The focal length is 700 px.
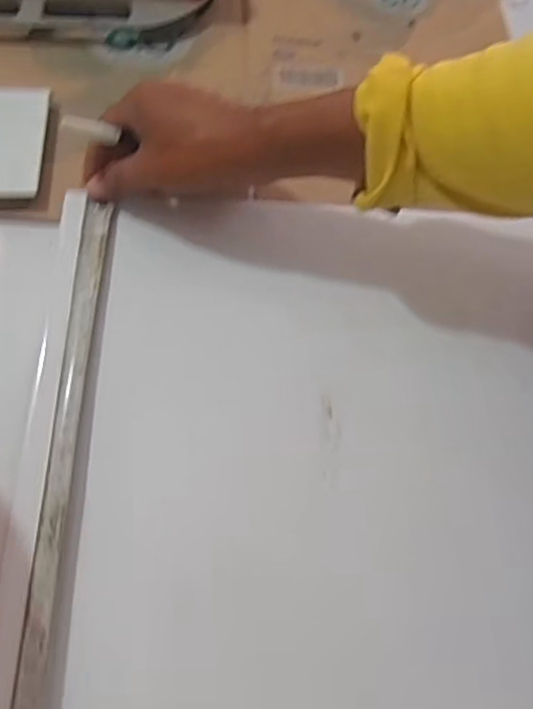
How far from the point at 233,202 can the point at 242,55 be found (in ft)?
0.515

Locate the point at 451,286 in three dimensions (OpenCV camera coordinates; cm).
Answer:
(12.8, -5.3, 51.4)

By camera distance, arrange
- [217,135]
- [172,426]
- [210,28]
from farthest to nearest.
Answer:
1. [210,28]
2. [172,426]
3. [217,135]

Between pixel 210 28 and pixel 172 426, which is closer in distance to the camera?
pixel 172 426

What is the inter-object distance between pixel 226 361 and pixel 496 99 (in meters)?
0.235

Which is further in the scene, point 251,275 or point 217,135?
point 251,275

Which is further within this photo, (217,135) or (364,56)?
(364,56)

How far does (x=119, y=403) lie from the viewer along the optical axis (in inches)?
18.71

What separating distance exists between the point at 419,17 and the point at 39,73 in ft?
1.117

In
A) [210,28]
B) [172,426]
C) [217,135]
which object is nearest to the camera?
[217,135]

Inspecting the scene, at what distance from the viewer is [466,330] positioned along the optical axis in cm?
50.2

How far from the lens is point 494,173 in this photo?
37.4 cm

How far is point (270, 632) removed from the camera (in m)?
0.459

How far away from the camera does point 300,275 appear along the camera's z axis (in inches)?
19.50

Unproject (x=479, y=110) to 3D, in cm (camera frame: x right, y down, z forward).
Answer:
(10.8, -12.9, 36.6)

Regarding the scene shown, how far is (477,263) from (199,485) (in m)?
0.254

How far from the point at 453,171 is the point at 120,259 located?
8.85 inches

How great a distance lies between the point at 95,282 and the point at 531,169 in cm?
27.8

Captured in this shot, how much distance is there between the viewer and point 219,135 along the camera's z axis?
1.360 feet

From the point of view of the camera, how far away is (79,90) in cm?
54.4

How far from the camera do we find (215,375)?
1.595 ft

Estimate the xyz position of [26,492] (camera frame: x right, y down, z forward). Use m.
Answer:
(-0.148, 0.081, 0.421)

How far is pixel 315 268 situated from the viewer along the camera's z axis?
514 mm
